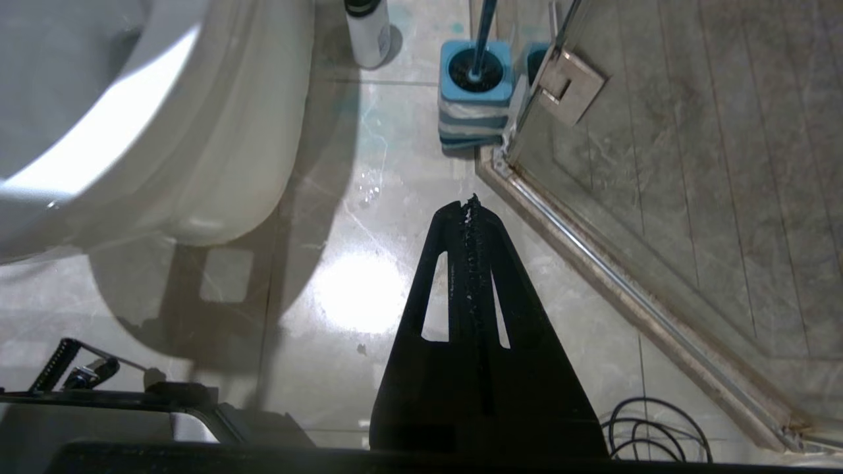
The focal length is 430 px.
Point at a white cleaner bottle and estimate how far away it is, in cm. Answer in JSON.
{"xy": [367, 33], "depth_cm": 69.8}
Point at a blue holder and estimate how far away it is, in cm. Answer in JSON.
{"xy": [475, 72], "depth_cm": 60.0}
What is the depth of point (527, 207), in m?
0.672
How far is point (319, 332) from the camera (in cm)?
64.2
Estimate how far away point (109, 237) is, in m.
0.352
